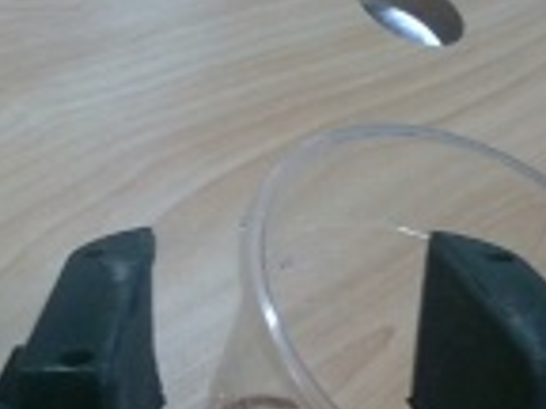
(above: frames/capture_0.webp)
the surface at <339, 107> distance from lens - 298 mm
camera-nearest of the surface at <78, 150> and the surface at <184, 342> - the surface at <184, 342>
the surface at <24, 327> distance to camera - 198 mm
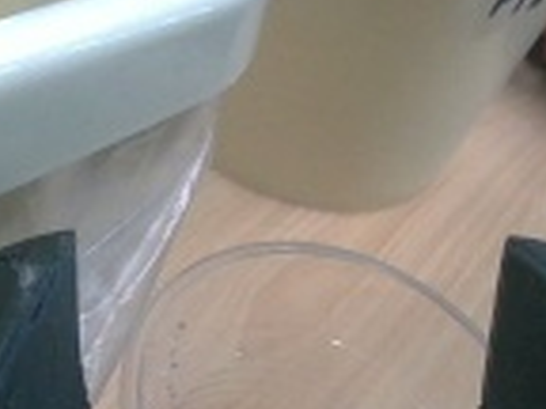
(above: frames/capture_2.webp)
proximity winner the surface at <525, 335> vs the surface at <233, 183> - the surface at <525, 335>
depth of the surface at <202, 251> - 273 mm
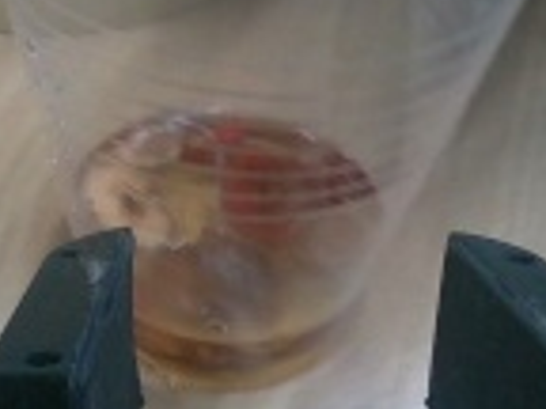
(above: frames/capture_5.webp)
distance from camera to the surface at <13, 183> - 157 mm
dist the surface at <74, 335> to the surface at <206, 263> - 30 mm
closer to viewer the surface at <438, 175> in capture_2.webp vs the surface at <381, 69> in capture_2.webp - the surface at <381, 69> in capture_2.webp
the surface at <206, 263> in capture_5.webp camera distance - 100 mm
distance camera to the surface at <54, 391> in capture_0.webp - 72 mm
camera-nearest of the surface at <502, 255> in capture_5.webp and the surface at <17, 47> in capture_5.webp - the surface at <502, 255> in capture_5.webp
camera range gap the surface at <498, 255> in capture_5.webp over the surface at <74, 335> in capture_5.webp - 26 mm
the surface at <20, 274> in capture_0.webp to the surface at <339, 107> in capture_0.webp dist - 137 mm
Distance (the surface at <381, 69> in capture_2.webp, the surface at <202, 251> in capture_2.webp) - 81 mm
